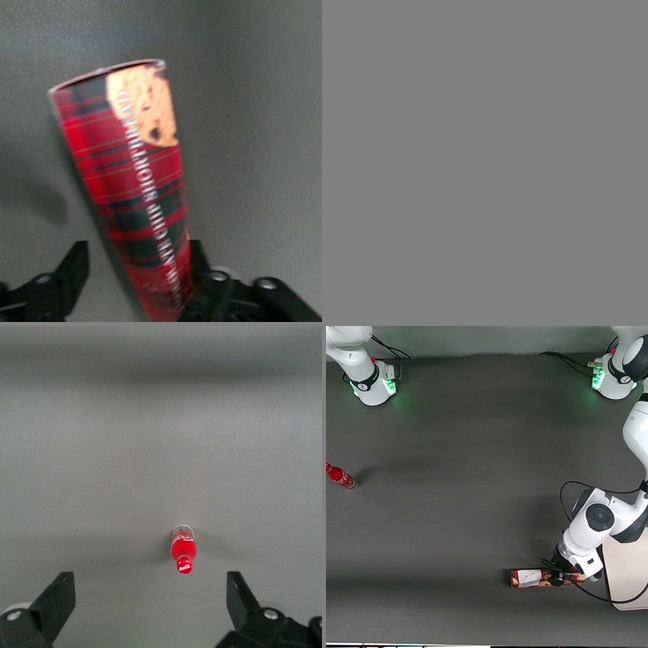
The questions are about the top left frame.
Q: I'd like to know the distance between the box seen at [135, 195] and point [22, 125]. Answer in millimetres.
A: 85 millimetres
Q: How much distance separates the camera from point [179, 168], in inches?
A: 5.1 inches
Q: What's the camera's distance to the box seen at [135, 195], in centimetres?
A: 11.5 centimetres
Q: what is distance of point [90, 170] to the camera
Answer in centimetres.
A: 11.3 centimetres
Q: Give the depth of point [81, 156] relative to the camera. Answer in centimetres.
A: 11.2 centimetres
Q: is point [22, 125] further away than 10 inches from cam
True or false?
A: false
